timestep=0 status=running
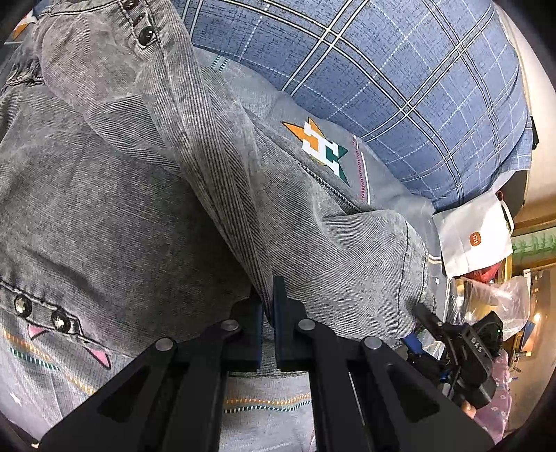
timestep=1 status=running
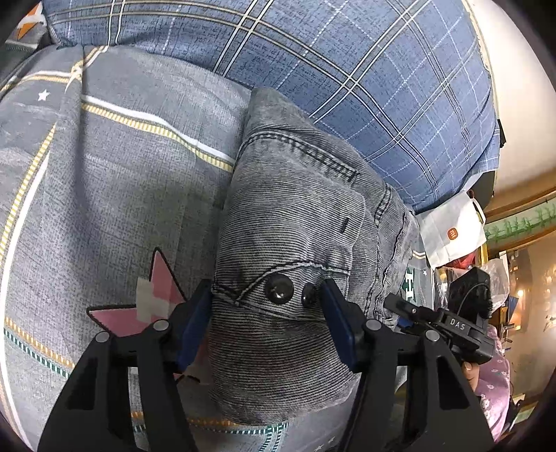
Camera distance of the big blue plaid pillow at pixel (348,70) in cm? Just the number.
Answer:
21.2
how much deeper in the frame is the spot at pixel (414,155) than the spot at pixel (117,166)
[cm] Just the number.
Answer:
24.8
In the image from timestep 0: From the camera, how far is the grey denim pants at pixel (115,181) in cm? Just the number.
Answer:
10.7
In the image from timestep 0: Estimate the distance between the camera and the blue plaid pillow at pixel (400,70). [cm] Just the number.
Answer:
18.5
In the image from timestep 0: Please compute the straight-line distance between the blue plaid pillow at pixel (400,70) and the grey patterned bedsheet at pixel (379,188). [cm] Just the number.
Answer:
18.0
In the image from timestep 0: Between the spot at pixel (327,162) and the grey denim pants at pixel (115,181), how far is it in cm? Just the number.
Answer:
21.1
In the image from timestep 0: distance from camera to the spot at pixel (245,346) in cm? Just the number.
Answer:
7.1
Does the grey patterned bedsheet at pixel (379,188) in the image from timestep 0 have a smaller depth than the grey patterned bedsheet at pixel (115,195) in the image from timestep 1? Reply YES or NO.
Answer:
NO
